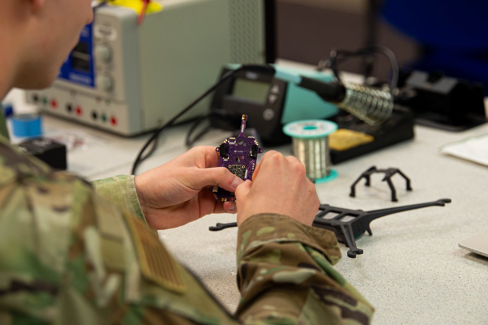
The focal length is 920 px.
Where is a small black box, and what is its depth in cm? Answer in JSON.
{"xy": [46, 151], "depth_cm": 105.7}
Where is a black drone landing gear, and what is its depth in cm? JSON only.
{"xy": [351, 222], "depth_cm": 88.8}
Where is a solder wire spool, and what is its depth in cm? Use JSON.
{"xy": [312, 147], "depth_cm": 102.9}
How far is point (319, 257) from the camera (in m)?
0.72
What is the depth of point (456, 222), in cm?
92.7
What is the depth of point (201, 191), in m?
0.89
